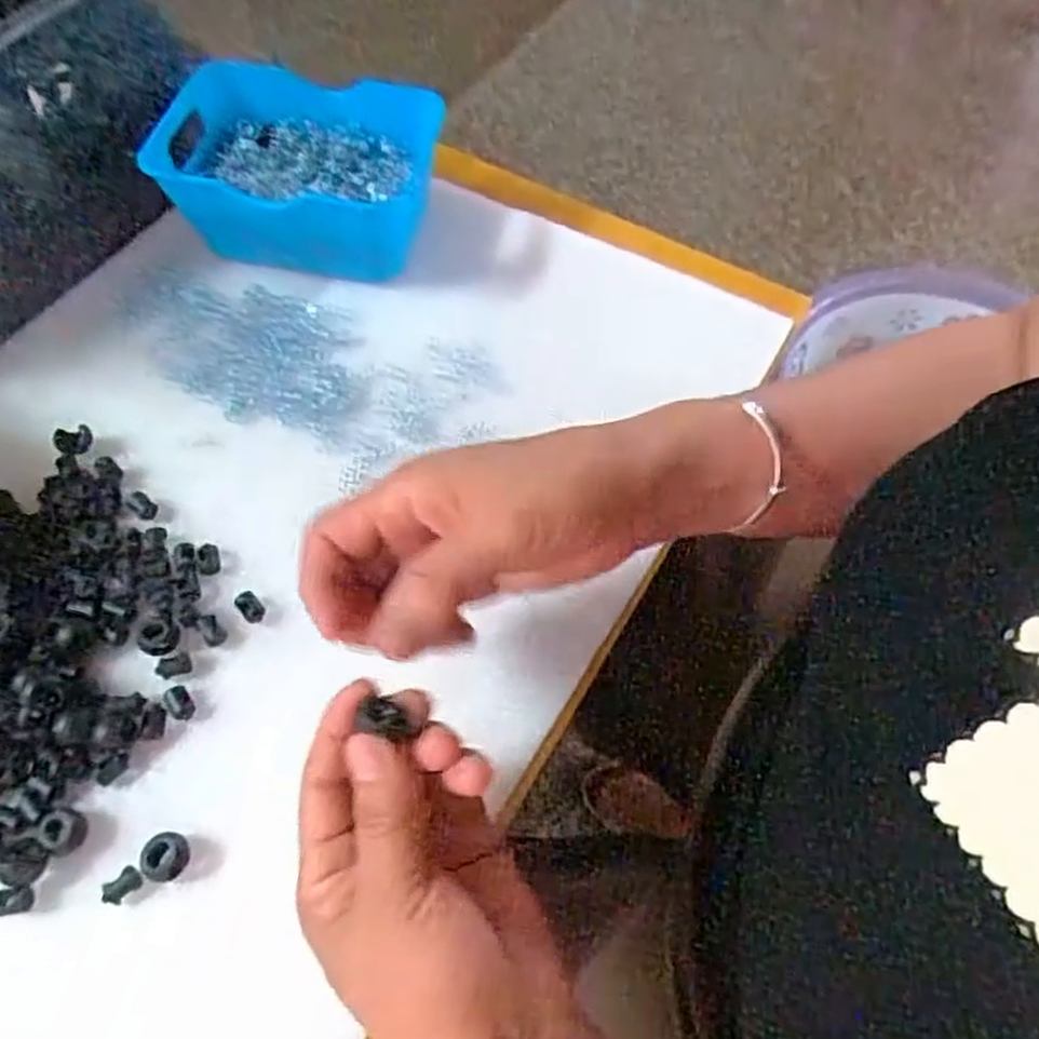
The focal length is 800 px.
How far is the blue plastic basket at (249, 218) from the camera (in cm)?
47.6
